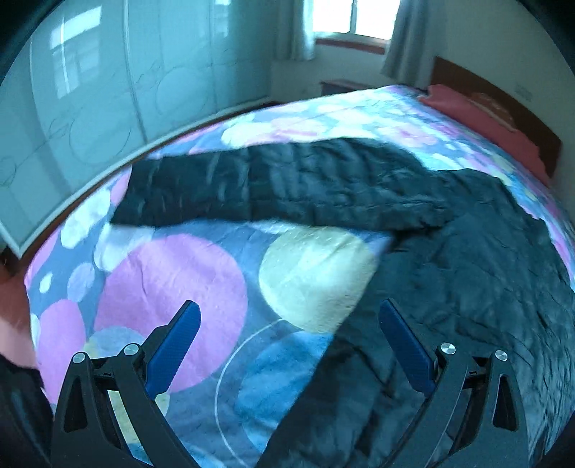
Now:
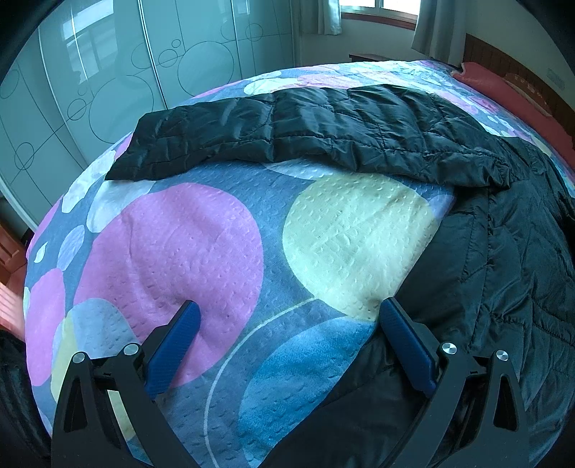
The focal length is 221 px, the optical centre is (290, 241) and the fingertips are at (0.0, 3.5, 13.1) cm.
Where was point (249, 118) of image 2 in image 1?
[230, 179]
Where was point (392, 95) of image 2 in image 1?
[348, 150]
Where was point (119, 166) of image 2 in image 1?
[121, 213]
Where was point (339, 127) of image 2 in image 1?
[301, 189]
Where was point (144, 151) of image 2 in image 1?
[142, 200]
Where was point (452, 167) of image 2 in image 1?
[391, 216]
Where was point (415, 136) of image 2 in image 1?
[362, 191]
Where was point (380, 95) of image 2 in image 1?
[338, 151]
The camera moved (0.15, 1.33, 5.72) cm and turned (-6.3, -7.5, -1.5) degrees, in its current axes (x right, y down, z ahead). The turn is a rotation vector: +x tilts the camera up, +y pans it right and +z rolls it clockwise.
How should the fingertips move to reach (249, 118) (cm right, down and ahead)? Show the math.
In image 1: (230, 179)
Lens distortion: too large to triangulate
Estimated depth ~ 17.7 cm
Right of the camera ~ -3.7 cm
Down from the camera ~ -11.2 cm
From the fingertips = (right, down, depth) - fingertips = (-3.7, -11.2, 17.7) - (0.0, 3.5, 13.1) = (-3.7, -14.7, 4.6) cm
Is that point where the fingertips would close? no
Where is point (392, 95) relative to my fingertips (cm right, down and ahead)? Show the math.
In image 1: (348, 150)
Lens distortion: too large to triangulate
Estimated depth ~ 19.5 cm
Right of the camera ~ 11.8 cm
Down from the camera ~ -17.0 cm
From the fingertips = (right, down, depth) - fingertips = (11.8, -17.0, 19.5) - (0.0, 3.5, 13.1) = (11.8, -20.5, 6.4) cm
Is that point where the fingertips would close? no
